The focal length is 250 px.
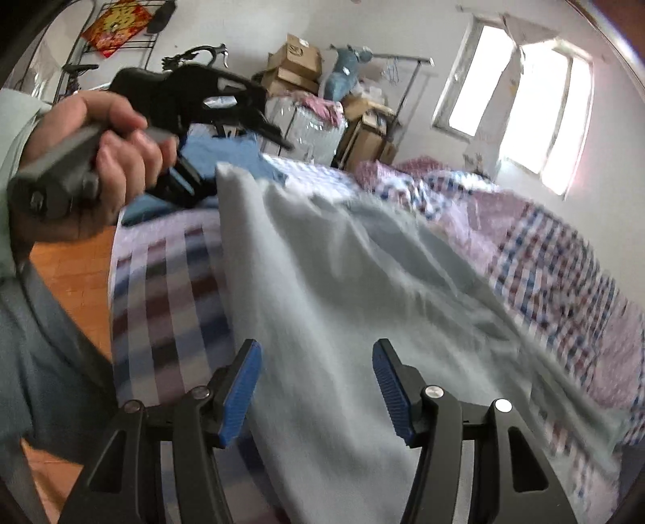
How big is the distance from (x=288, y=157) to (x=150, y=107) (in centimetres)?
121.8

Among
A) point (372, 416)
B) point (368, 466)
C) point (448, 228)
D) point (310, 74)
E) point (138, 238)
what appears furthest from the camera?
point (310, 74)

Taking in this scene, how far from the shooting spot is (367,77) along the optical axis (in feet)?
4.49

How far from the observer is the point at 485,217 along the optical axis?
0.71m

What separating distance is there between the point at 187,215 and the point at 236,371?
0.28 m

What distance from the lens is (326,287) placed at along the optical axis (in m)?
0.22

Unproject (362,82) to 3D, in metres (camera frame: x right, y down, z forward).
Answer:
(0.324, -1.424, 1.355)

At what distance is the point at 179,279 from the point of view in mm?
215

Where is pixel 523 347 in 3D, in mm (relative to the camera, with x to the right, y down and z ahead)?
(291, 97, 252)

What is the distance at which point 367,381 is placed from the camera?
0.559 ft

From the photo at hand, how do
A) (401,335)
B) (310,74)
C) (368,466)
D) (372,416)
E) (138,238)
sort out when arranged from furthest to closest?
1. (310,74)
2. (138,238)
3. (401,335)
4. (372,416)
5. (368,466)

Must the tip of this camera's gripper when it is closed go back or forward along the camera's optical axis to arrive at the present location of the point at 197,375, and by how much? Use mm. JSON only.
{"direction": "forward", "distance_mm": 25}

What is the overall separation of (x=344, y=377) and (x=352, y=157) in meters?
1.53

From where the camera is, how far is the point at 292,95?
108.0 centimetres

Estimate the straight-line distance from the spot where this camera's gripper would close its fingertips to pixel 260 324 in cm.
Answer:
4.5

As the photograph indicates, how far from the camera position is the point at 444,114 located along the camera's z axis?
121.2 centimetres

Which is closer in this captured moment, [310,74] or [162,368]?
[162,368]

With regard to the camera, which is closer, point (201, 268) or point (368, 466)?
point (368, 466)

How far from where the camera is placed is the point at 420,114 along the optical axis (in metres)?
1.31

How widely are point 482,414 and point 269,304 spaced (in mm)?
138

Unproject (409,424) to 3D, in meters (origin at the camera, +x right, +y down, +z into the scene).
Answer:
(0.029, 0.046, 0.065)

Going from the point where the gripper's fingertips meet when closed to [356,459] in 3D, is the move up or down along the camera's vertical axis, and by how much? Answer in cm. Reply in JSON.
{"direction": "down", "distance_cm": 7.0}

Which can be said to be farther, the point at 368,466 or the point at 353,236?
the point at 353,236

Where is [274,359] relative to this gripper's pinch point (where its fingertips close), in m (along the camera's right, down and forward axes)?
(-0.027, 0.012, 0.014)

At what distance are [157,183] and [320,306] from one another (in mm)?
192

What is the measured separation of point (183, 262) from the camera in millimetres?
231

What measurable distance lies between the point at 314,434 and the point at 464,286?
0.36 meters
